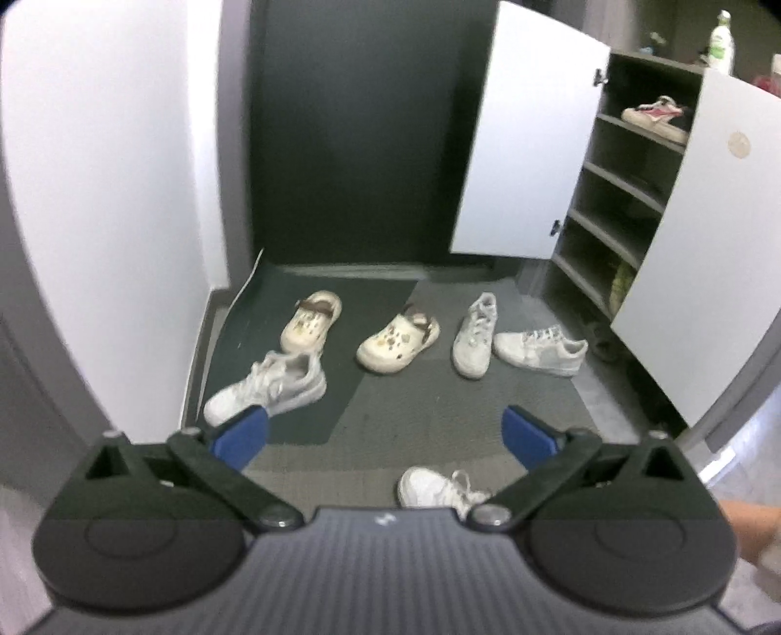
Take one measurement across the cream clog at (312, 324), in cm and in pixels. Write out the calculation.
Physical span ≈ 10.4 cm
Edges: (293, 315), (327, 332)
Span in the image = sqrt((327 - 293)^2 + (332 - 315)^2) = 38 px
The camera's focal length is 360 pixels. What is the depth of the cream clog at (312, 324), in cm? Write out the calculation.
Depth = focal length * physical span / span in the image = 360 * 10.4 / 38 = 98.5 cm
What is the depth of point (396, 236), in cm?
121.3
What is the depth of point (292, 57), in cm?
79.0
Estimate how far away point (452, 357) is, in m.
0.952
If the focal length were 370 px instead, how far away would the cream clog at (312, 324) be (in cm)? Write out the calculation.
Depth = focal length * physical span / span in the image = 370 * 10.4 / 38 = 101.3 cm
